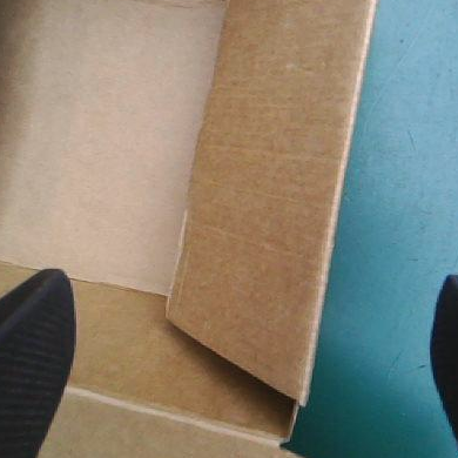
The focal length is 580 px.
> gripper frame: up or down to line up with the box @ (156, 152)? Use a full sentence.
In the tool frame, pointing straight at the box @ (156, 152) requires the gripper to move down.
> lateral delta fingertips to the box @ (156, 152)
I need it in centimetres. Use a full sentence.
Measured sideways from the fingers, the position of the box @ (156, 152) is 5.4 centimetres left.
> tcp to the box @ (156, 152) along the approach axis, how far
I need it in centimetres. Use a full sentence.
For the fingertips to be even with the box @ (156, 152), the arm must advance 21.3 centimetres.
